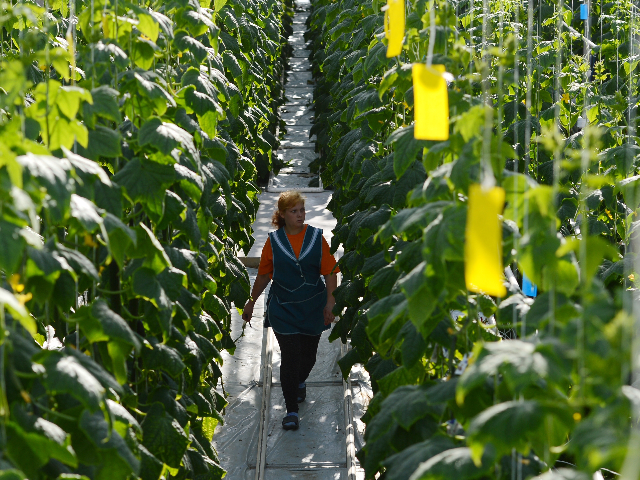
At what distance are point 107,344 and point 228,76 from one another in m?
6.26

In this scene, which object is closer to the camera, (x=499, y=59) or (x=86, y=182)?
(x=86, y=182)

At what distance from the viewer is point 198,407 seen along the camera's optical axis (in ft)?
24.6

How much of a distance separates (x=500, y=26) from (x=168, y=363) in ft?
9.79

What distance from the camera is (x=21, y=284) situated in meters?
4.49

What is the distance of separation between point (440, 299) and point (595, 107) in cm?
441

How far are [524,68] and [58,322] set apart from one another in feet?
16.8

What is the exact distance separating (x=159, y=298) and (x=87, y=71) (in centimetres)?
103

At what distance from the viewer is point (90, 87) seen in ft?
20.3

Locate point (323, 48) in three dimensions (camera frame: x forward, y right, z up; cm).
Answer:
(1860, 3, 164)

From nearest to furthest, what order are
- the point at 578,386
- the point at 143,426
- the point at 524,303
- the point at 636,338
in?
1. the point at 636,338
2. the point at 578,386
3. the point at 524,303
4. the point at 143,426

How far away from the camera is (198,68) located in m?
7.73

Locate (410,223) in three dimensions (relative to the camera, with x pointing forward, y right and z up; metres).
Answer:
(4.48, 0.19, 0.03)

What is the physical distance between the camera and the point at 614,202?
8285mm

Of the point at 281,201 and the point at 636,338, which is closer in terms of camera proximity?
the point at 636,338

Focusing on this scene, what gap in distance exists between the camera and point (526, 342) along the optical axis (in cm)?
381

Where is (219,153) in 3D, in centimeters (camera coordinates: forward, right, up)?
(829, -39, 33)

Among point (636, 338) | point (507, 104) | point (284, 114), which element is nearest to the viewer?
point (636, 338)

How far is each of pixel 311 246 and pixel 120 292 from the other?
15.7 feet

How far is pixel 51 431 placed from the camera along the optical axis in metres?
4.28

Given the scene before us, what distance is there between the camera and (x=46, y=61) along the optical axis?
220 inches

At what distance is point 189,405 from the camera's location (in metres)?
7.39

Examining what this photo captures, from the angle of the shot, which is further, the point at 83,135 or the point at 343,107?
the point at 343,107
